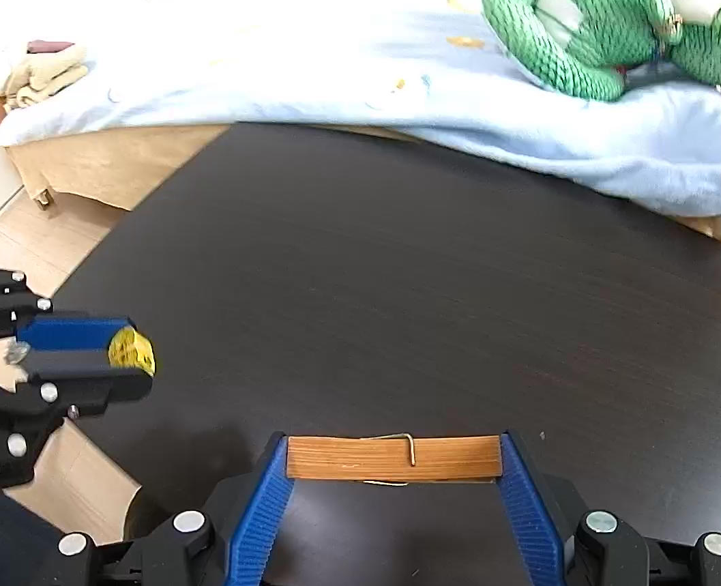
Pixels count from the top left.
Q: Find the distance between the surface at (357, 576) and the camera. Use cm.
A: 17.0 cm
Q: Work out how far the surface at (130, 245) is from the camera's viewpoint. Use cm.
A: 36.2 cm
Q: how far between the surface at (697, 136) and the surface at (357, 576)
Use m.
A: 0.469 m
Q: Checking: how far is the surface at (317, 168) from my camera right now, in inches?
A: 15.9 in
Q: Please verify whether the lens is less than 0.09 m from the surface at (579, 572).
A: yes
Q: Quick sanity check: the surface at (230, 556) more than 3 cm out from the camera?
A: yes
